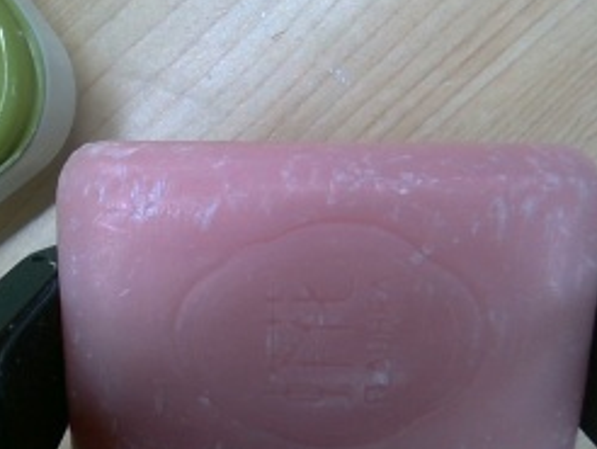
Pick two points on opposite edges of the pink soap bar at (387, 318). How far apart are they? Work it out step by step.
Physical size ~ 7.0 cm
Edge pixels: (63, 315), (589, 320)
Size in pixels = sqrt((589 - 63)**2 + (320 - 315)**2) = 526 px
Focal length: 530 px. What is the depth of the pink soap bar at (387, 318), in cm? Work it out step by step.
Distance = focal length * physical size / size in pixels = 530 * 7.0 / 526 = 7.1 cm
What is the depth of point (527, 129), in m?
0.136
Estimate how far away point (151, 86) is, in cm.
13.7
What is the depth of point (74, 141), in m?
0.139
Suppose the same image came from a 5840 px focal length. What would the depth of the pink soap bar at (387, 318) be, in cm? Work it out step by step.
Distance = focal length * physical size / size in pixels = 5840 * 7.0 / 526 = 77.7 cm
